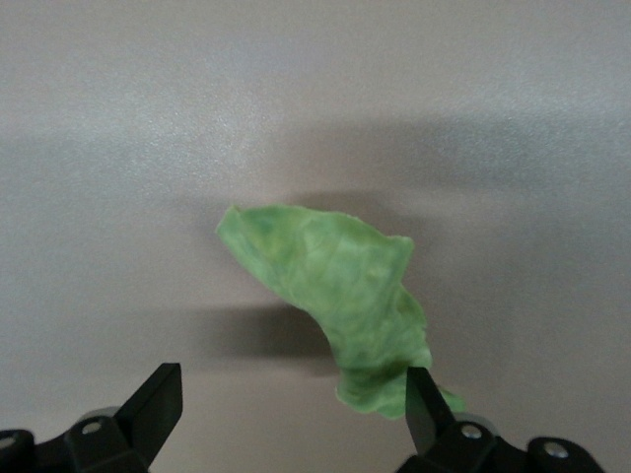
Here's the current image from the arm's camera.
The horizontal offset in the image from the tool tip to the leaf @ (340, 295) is 1.8 centimeters to the right.
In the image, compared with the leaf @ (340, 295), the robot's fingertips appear lower.
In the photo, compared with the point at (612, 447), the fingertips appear higher.
